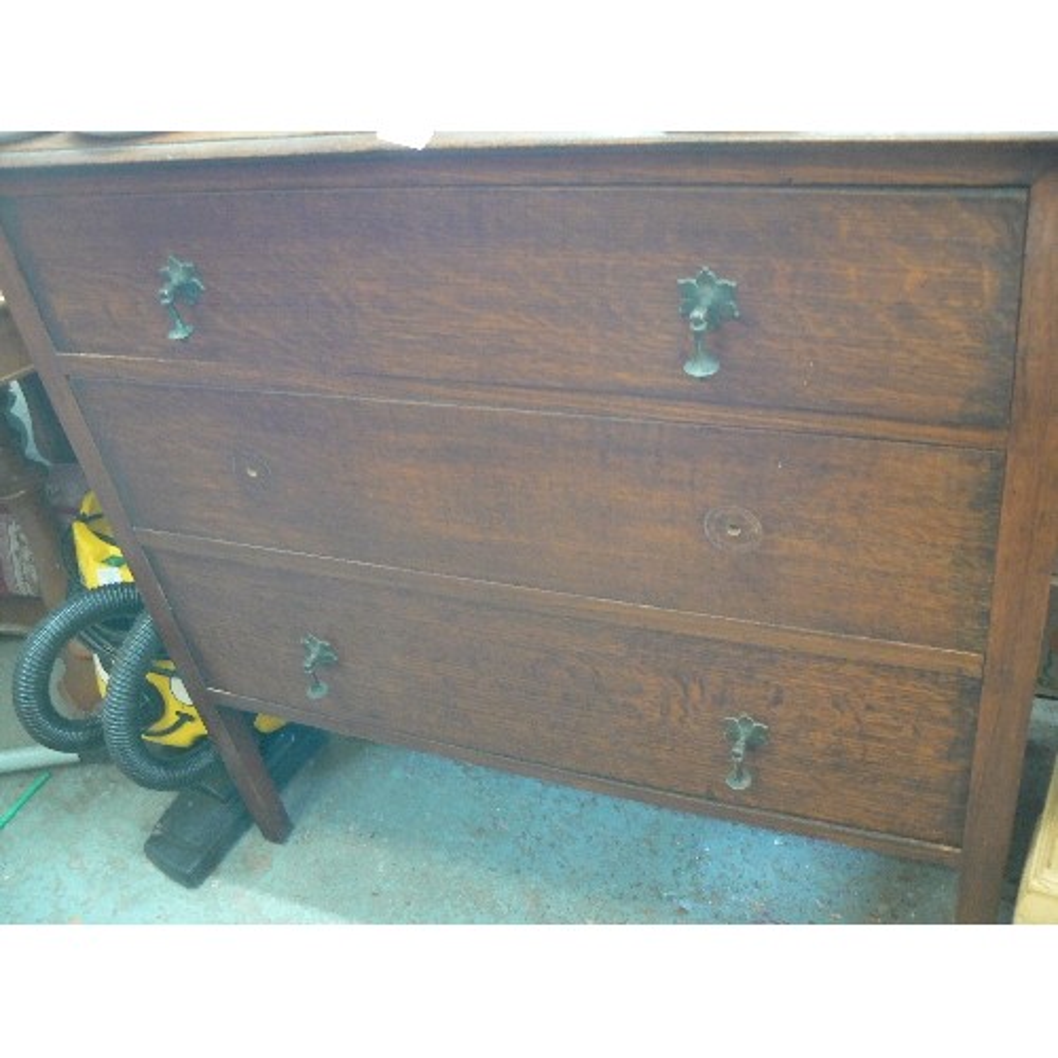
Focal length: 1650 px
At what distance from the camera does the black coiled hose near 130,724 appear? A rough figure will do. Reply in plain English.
Seen from the camera, the black coiled hose near 130,724 lies at a depth of 1.9 metres.
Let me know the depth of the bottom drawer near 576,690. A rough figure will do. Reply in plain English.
The scene depth at the bottom drawer near 576,690 is 1.6 metres.
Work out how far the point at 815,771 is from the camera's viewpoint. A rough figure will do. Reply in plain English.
The camera sees the point at 815,771 at a depth of 1.5 metres.
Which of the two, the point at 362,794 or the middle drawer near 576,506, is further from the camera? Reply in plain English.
Of the pair the point at 362,794 and the middle drawer near 576,506, the one farther out is the point at 362,794.
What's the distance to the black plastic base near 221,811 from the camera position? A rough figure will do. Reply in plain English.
The depth of the black plastic base near 221,811 is 2.0 metres.
